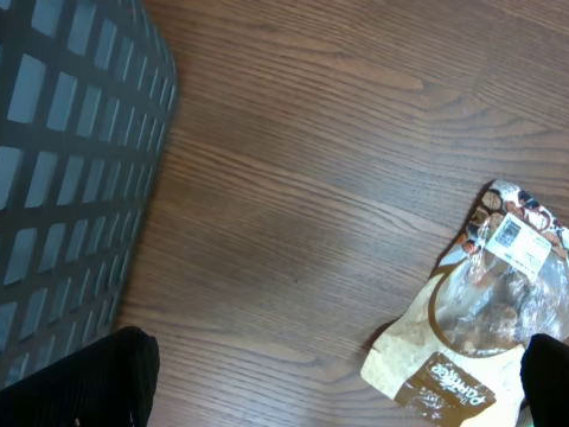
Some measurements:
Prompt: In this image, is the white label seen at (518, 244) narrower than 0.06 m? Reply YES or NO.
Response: YES.

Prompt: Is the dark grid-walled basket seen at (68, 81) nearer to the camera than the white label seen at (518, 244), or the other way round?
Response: The dark grid-walled basket.

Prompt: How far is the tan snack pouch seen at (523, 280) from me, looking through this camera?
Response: Approximately 34.4 cm.

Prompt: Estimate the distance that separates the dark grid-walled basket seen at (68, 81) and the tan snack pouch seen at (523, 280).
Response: Approximately 35.8 cm.

